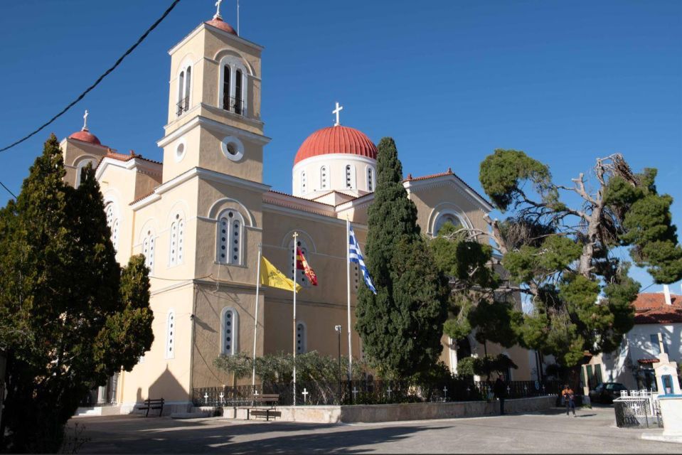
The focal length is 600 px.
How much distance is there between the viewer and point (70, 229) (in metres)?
10.6

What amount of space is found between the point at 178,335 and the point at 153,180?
8.90m

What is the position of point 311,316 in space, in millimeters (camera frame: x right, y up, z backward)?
(-1278, -3882, -26297)

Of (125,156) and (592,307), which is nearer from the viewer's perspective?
(592,307)

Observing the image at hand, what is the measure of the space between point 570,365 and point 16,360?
59.4ft

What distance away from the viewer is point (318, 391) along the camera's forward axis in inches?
767

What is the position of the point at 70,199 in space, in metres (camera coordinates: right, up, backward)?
(-4.96, 0.51, -10.97)

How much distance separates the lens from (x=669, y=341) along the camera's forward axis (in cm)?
3472

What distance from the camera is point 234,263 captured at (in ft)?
75.4

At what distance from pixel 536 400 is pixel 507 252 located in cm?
646

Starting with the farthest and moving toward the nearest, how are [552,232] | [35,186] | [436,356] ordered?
[552,232], [436,356], [35,186]

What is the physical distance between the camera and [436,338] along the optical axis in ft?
66.2

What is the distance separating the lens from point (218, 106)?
2405 cm

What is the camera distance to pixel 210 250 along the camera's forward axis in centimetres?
2239

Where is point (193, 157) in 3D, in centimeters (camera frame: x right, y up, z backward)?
(-570, 271, -2320)

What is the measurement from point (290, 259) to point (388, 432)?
13793mm

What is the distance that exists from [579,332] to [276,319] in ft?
38.8

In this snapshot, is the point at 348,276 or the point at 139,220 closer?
the point at 348,276

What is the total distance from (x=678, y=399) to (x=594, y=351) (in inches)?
447

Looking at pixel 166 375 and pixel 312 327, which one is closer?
pixel 166 375

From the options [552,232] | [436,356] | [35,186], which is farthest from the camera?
[552,232]

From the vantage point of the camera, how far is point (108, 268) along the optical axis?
35.8ft

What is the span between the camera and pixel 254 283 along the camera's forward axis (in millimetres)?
23344
